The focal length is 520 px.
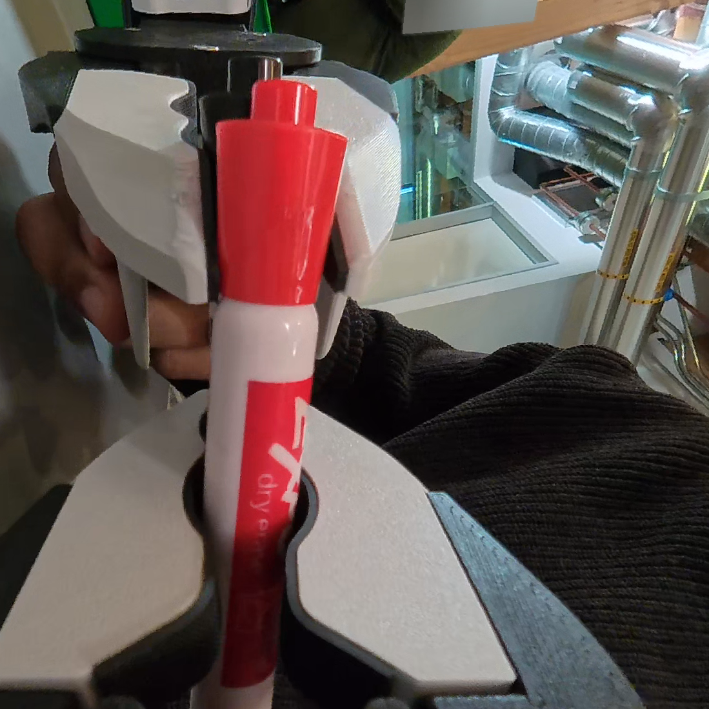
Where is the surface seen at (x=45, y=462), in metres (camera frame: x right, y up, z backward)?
(-0.093, -0.033, -0.139)

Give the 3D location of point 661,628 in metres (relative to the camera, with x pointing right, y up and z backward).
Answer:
(0.130, -0.122, -0.238)

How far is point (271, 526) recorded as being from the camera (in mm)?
84

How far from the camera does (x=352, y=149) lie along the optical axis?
99 mm

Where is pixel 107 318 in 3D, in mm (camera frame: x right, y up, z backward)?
(-67, 9, -132)

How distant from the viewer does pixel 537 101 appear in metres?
3.932

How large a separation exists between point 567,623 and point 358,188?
0.073 metres

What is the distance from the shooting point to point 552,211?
409.3 cm

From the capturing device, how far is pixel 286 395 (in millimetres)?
79

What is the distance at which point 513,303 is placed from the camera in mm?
3473

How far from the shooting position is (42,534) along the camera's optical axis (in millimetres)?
73

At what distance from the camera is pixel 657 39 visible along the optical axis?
2712 millimetres

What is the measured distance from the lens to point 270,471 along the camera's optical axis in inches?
3.18

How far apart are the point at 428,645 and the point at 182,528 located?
4.1 cm
